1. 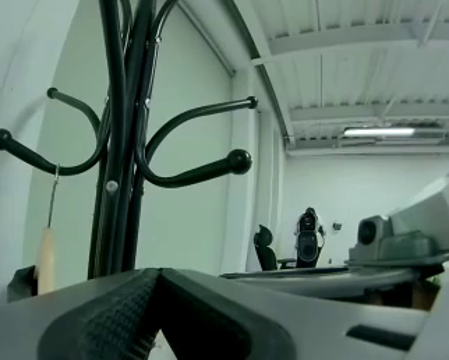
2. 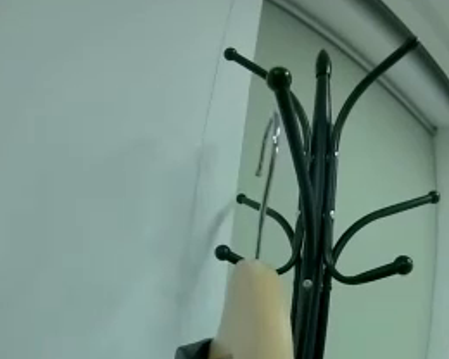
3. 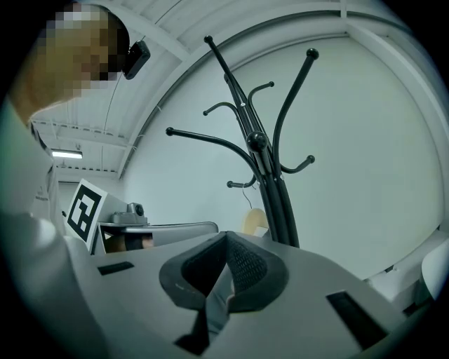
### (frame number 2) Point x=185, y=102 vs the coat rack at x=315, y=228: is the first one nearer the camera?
no

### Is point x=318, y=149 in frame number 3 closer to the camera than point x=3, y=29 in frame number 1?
no

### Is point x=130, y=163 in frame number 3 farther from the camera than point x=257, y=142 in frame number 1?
no

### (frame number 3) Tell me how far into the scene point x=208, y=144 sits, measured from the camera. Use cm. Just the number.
64.9

